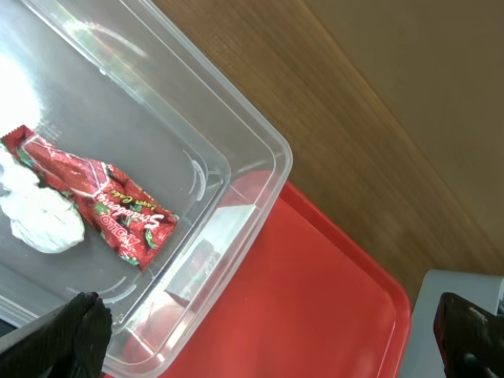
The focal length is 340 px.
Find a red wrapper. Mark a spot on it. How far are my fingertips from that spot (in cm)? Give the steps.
Where the fingertips would meet: at (269, 310), depth ≈ 9.5 cm
Red wrapper: at (132, 222), depth ≈ 27.3 cm
Ahead = object depth − fingertip depth = 27.3 − 9.5 = 17.8 cm
Right of the fingertips ≈ -11.1 cm
Down from the fingertips ≈ -0.8 cm
Straight-line distance = √(ahead² + right² + down²) = √(17.8² + (-11.1)² + (-0.8)²) = 21.0 cm
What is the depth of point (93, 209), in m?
0.26
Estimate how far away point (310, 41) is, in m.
0.45
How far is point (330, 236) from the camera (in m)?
0.40
